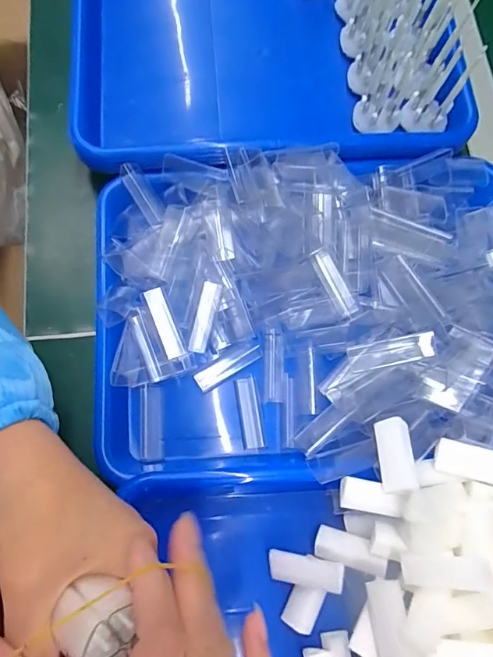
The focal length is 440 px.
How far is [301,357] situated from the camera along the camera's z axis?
0.339 m

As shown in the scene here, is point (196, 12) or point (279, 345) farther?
point (196, 12)

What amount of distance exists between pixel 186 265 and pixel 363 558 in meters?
0.243

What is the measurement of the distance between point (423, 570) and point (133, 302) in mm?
260

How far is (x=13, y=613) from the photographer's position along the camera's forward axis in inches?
6.89

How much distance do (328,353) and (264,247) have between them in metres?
0.097

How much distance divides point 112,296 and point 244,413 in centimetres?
13.4

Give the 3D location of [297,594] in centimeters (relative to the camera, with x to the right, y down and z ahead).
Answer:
(3.2, 17.8, 28.0)

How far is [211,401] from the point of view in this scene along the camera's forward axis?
0.333 metres

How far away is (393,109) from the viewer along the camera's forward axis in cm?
38.8

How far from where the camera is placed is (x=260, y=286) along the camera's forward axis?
34.9cm

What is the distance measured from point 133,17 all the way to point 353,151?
26.1 centimetres

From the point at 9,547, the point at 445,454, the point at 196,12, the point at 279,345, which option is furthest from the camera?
the point at 196,12

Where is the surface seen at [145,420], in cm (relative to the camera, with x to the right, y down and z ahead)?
(-7.9, 7.3, 32.2)

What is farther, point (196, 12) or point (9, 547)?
point (196, 12)

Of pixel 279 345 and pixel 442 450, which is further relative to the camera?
pixel 279 345

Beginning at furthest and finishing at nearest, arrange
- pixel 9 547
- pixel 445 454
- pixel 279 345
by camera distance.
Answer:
1. pixel 279 345
2. pixel 445 454
3. pixel 9 547

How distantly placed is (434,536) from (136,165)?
0.335m

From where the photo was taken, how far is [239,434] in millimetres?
327

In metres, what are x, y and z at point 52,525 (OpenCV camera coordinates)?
(-0.093, 0.095, 0.194)

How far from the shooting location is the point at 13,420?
21.2 centimetres

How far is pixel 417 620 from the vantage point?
9.49 inches

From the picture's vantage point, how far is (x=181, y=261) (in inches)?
13.81
